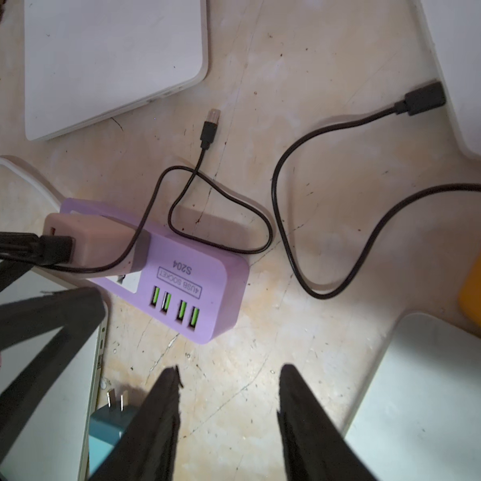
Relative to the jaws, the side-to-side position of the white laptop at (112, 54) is 0.093 meters left.
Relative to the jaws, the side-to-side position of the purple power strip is 0.018 meters left.
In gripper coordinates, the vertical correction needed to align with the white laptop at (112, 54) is 0.114 meters up.
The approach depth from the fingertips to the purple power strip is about 0.070 meters.
